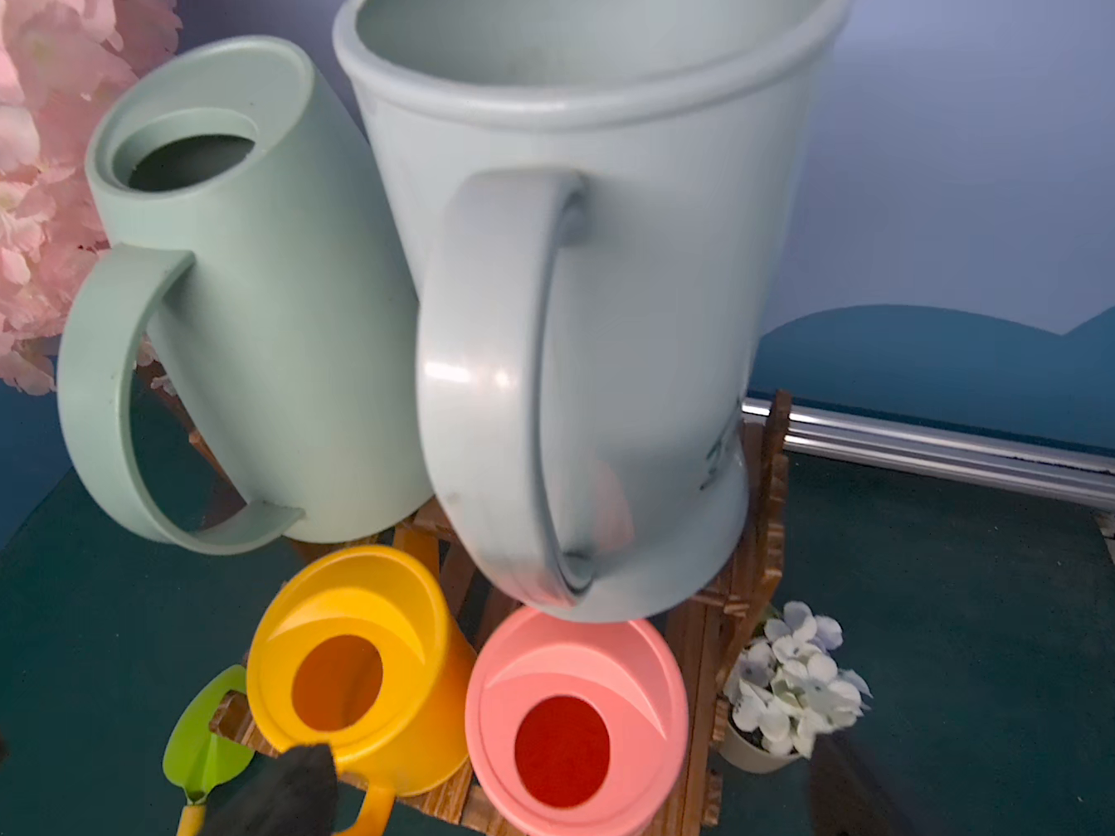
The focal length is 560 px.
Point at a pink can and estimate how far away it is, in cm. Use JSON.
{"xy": [574, 736], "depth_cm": 24.3}
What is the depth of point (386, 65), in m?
0.106
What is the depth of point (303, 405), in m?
0.221
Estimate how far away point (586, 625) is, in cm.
26.0
